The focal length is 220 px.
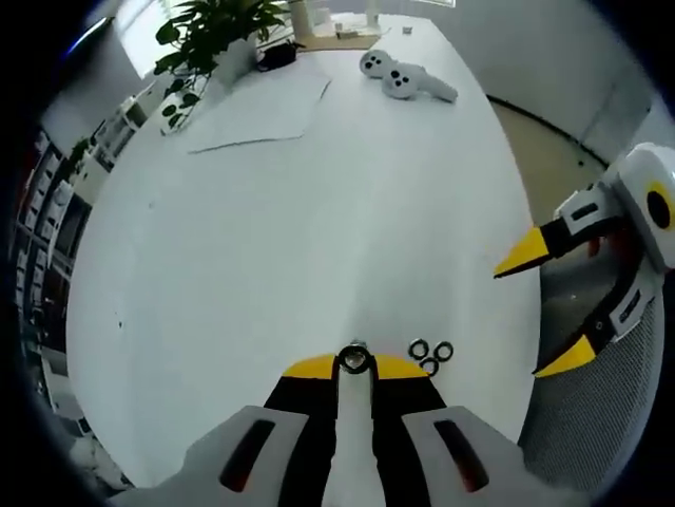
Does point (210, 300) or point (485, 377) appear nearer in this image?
point (485, 377)

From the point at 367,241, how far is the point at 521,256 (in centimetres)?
14.3

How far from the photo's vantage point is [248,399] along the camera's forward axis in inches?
6.99

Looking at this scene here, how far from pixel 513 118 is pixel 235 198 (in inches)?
87.33

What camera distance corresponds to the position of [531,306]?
181mm

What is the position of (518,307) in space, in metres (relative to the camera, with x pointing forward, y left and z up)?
(0.183, -0.178, -0.053)

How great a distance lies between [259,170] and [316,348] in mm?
234

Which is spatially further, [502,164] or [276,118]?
[276,118]

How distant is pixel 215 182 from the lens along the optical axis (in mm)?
274

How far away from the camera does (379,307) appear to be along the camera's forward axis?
0.20m

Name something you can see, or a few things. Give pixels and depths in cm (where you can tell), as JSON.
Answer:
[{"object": "white controller", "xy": [406, 78], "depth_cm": 27.5}, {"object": "steel washer", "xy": [343, 361]}]

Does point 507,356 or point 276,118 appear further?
point 276,118

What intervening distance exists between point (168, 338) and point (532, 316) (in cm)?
43.7

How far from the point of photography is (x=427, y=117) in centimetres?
28.4

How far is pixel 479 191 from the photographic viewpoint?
232mm

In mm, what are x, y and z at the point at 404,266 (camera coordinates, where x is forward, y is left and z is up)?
(210, -52, -9)

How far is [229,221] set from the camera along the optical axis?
247 millimetres

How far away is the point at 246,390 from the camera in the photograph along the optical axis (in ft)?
0.59
